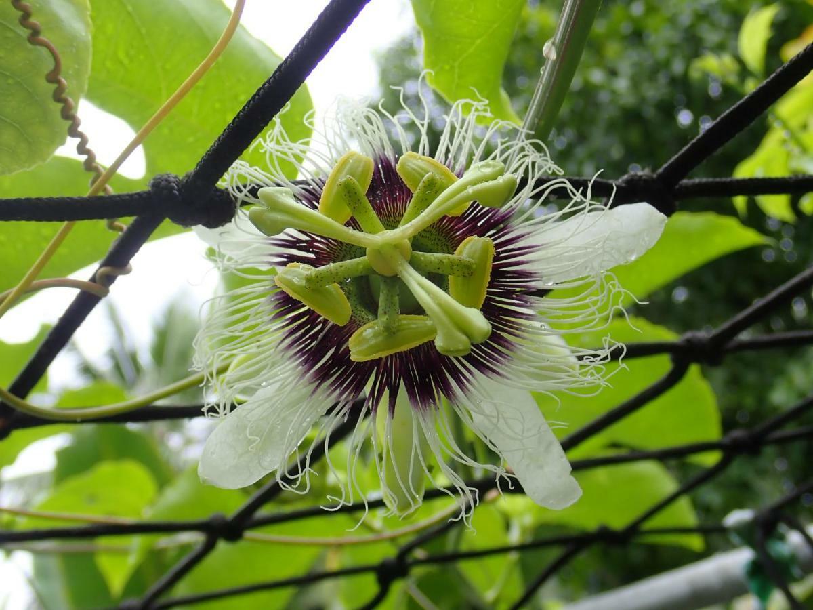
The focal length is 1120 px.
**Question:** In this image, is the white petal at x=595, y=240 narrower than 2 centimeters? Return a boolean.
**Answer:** true

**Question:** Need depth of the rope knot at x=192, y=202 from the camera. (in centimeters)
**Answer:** It's about 15.3 centimeters away.

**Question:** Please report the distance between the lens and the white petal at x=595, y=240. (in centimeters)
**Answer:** 16.6 centimeters or so.

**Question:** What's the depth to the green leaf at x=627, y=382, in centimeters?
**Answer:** Looks like 26.1 centimeters.

